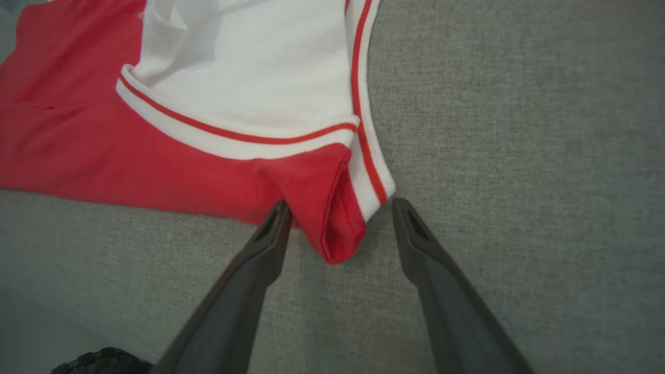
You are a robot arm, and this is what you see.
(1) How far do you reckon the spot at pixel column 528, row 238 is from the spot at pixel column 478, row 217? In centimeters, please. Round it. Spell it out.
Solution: Two centimetres
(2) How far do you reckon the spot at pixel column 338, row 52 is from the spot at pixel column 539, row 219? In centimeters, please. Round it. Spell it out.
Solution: Eleven centimetres
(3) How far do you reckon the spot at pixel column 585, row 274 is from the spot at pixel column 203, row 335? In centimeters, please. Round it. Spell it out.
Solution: Twelve centimetres
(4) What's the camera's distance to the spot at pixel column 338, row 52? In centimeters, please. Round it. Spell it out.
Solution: Thirteen centimetres
